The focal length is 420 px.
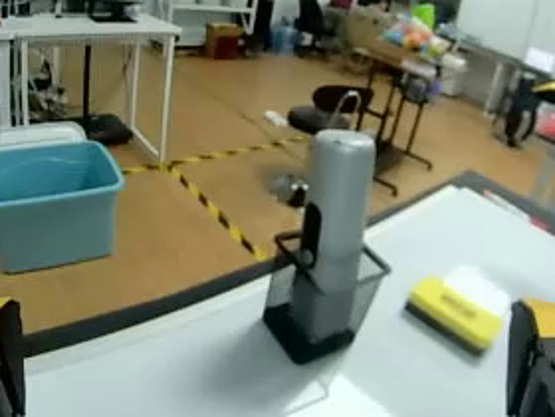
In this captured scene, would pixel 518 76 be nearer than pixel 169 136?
No

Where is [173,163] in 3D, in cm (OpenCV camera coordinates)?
(-56.6, -23.3, 223.3)

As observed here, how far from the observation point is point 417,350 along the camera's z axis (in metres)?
0.399

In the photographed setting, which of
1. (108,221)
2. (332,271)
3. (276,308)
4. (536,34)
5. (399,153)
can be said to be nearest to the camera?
(332,271)

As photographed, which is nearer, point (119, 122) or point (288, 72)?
point (119, 122)

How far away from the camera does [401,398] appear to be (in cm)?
34.6

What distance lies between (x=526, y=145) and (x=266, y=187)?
3064 millimetres

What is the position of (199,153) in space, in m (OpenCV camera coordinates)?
(-0.454, -0.310, 2.393)

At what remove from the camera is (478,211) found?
67.8 cm

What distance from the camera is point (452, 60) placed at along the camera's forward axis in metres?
2.353

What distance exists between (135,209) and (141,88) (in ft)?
5.646

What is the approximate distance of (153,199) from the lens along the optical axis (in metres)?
1.915

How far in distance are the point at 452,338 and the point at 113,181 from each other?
1306 millimetres

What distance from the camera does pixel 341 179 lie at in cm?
31.0

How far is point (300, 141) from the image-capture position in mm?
2825

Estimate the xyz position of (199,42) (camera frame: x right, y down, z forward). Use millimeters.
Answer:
(-927, -1918, 4584)

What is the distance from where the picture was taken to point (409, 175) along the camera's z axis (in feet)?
8.850

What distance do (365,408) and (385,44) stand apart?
2221 millimetres

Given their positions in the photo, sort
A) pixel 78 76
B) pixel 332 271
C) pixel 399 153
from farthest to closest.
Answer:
pixel 78 76
pixel 399 153
pixel 332 271

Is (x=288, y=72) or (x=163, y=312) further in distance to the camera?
(x=288, y=72)

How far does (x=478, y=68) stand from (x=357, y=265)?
17.165 ft

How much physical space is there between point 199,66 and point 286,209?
2.509 m

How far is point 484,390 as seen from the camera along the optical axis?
1.167 feet
